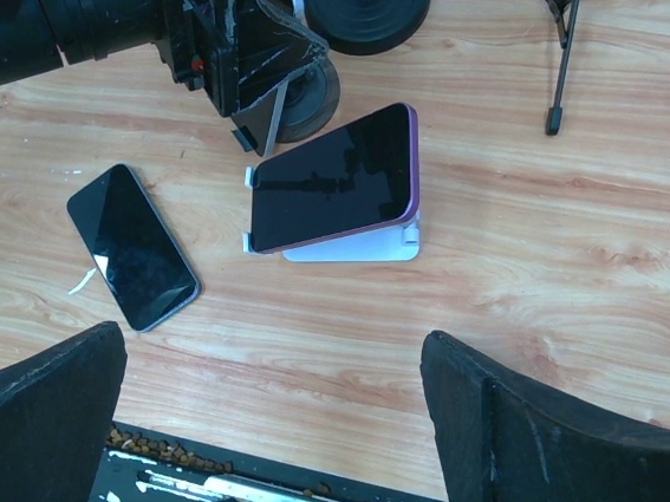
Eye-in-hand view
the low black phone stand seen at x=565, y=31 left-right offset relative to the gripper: 23 cm to the right
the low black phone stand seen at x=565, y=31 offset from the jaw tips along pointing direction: 33 cm
